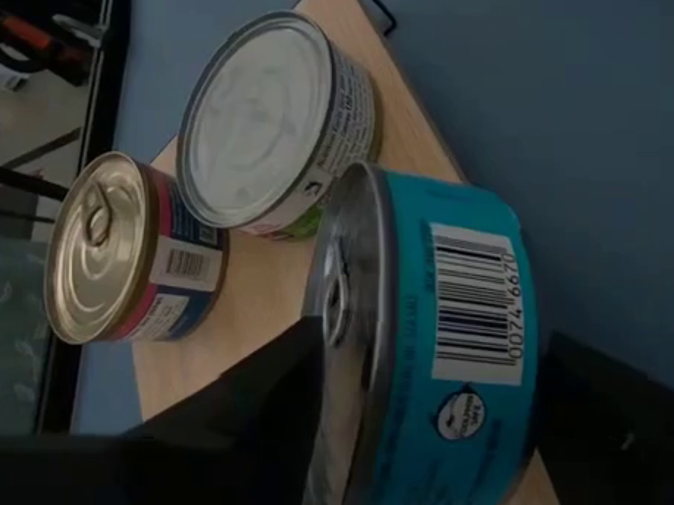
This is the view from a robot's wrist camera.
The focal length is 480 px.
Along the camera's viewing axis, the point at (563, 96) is 19.1 cm out.
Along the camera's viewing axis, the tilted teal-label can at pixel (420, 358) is 7.7 cm out.
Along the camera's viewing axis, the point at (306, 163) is 16.6 cm out.
